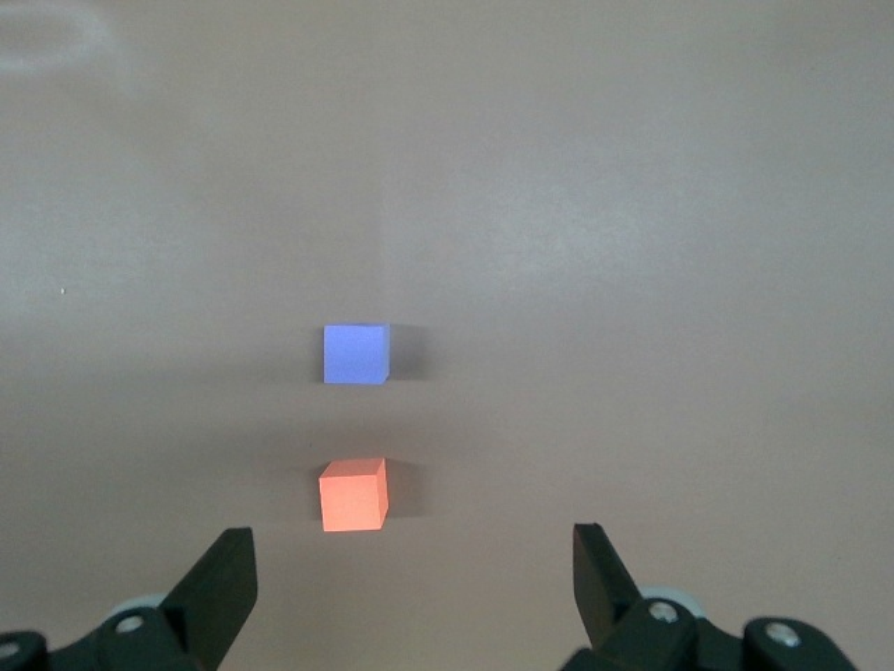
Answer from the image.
<question>Distance of the purple block at column 356, row 354 from the gripper fingertips (millimeters)? No need to be exact. Just the number.</question>
<answer>400</answer>
<question>Give the lateral move that would center the gripper on the orange block at column 352, row 495. (Unit: millimeters) No need to be exact. Just the number. Use signs: + is right.</question>
<answer>-89</answer>
<question>Could you estimate how far the orange block at column 352, row 495 is from the camera (millimeters)? No need to be exact. Just the number.</question>
<answer>572</answer>
